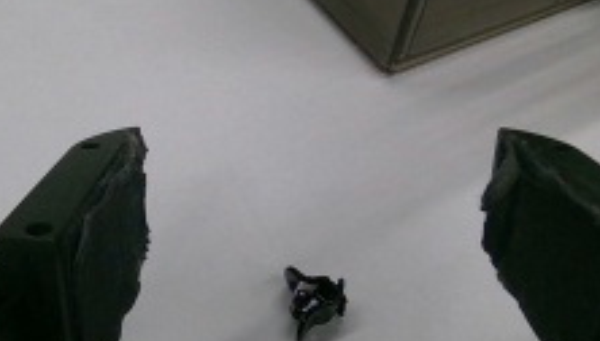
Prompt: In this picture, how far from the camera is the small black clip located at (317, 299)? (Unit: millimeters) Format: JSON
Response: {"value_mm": 127}

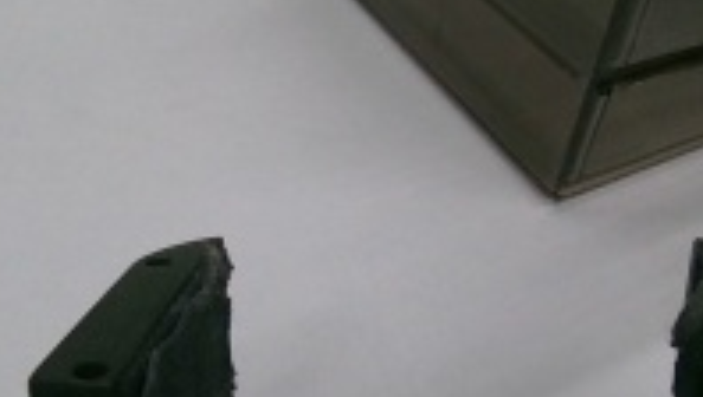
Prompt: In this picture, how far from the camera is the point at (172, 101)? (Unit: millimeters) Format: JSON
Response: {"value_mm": 211}

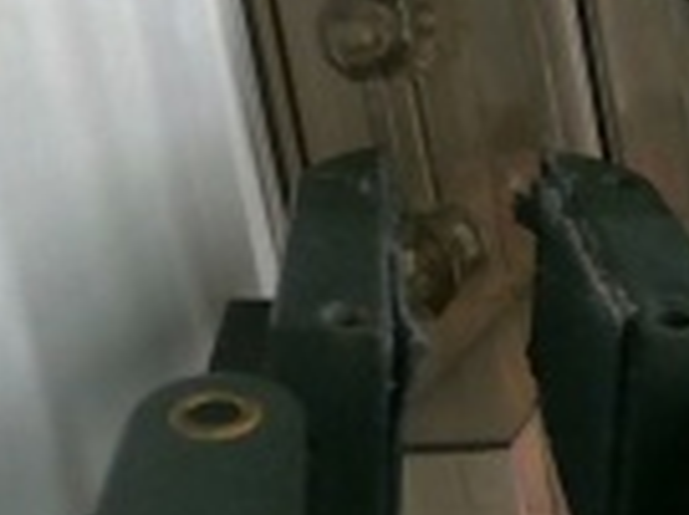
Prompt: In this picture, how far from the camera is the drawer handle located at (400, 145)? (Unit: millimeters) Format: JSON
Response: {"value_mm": 107}

